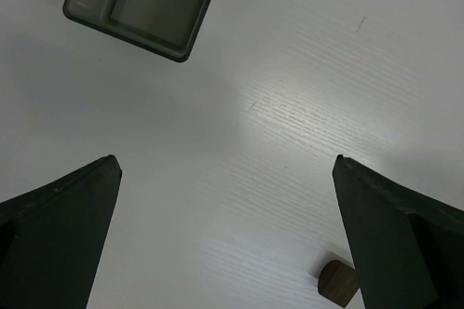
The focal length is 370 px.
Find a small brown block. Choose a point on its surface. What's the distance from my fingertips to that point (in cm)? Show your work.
Where the fingertips would meet: pixel (224, 165), depth ~ 14.9 cm
Small brown block: pixel (337, 281), depth ~ 31.8 cm
Ahead = object depth - fingertip depth = 31.8 - 14.9 = 16.9 cm
Right of the fingertips ~ 9.1 cm
Down from the fingertips ~ 12.3 cm
Straight-line distance = sqrt(ahead**2 + right**2 + down**2) = sqrt(16.9**2 + 9.1**2 + 12.3**2) = 22.8 cm
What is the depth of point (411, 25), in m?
0.31
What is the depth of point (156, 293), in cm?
31.5
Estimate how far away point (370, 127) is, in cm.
31.5
